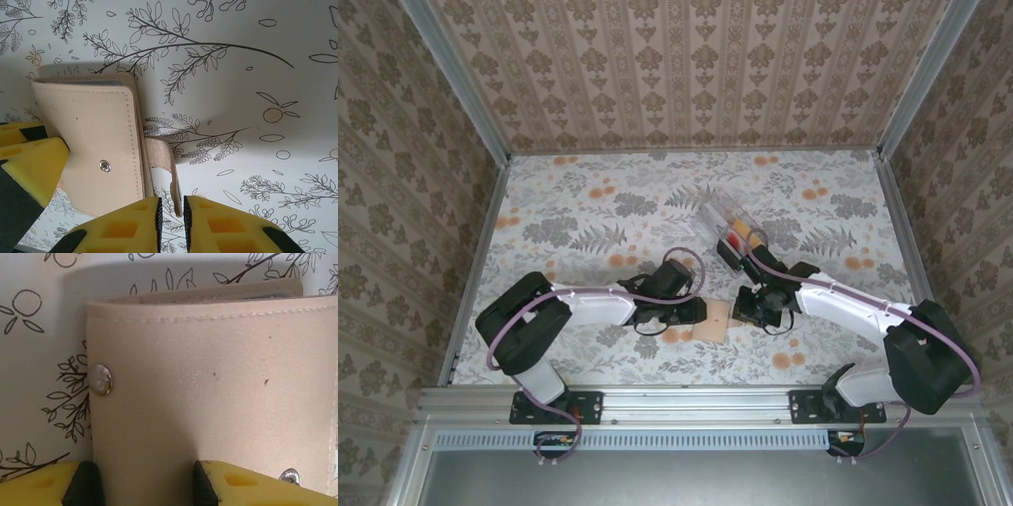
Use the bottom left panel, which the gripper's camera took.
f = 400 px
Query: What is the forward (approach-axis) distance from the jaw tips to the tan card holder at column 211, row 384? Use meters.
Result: 0.006 meters.
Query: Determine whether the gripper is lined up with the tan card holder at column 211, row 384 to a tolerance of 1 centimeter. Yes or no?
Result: No.
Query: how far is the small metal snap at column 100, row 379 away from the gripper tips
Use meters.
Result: 0.027 meters.
